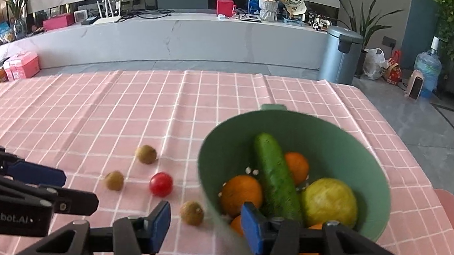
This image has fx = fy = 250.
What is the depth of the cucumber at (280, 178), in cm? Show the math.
Real size ≈ 3.1 cm
Opposite edges: (262, 184), (291, 176)
Size in pixels = √((291 − 262)² + (184 − 176)²) = 30 px
Depth = focal length × real size ÷ size in pixels = 250 × 3.1 ÷ 30 = 25.8 cm
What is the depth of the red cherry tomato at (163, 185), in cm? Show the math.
Real size ≈ 2.8 cm
Opposite edges: (148, 185), (173, 185)
Size in pixels = 173 − 148 = 25 px
Depth = focal length × real size ÷ size in pixels = 250 × 2.8 ÷ 25 = 28.0 cm
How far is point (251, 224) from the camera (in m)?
0.106
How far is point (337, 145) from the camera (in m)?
0.265
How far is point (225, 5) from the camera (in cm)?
150.7
